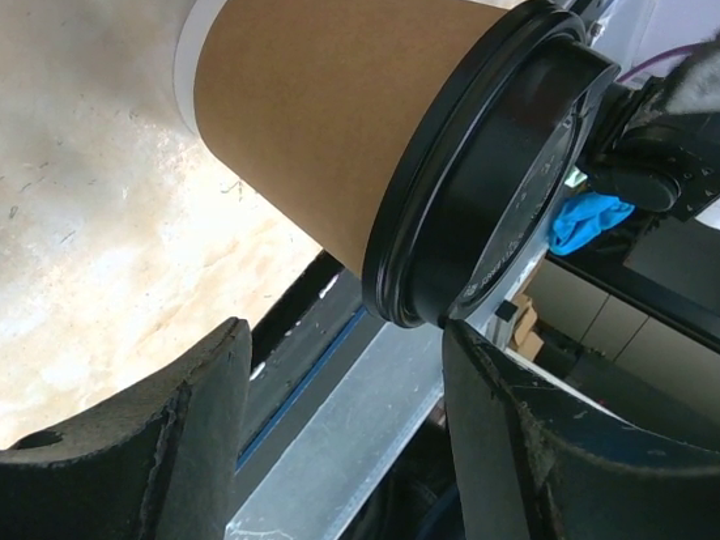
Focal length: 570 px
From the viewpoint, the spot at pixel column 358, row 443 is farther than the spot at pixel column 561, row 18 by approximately 18.4 inches.
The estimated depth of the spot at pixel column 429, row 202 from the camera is 4.5 inches.
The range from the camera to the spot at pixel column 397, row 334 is 19.1 inches.
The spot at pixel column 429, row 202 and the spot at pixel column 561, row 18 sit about 1.8 inches from each other.
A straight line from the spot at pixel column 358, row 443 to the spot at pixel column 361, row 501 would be 8.9 inches long.
